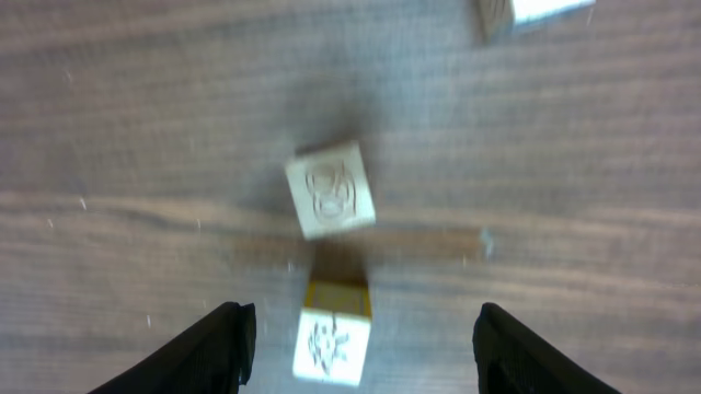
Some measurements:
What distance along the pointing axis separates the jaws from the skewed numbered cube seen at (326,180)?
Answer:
5 centimetres
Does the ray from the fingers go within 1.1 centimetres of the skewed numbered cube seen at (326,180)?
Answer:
no
